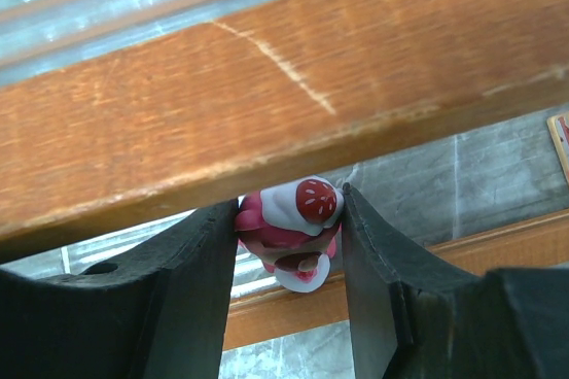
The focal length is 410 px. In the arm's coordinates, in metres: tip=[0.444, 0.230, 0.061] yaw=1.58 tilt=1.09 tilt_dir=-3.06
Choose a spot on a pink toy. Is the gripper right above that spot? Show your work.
Pink toy: pixel (288, 221)
Spot straight below the gripper: (289, 197)
Error right in the image ≈ 0.005 m
Error up in the image ≈ -0.009 m
Image right, in the arm's axes = (cos(yaw), sin(yaw)) = (cos(1.58), sin(1.58)) = (-0.009, 1.000)
Image up, in the arm's axes = (-sin(yaw), cos(yaw)) = (-1.000, -0.009)
Move = error right * image right + error up * image up = 0.005 * (-0.009, 1.000) + (-0.009) * (-1.000, -0.009) = (0.009, 0.005) m
Target = tip + move = (0.444, 0.230) + (0.009, 0.005) = (0.453, 0.235) m
Length of the move = sqrt(0.009^2 + 0.005^2) = 0.010 m
Lined up (within 0.02 m)? 0.010 < 0.02, so yes
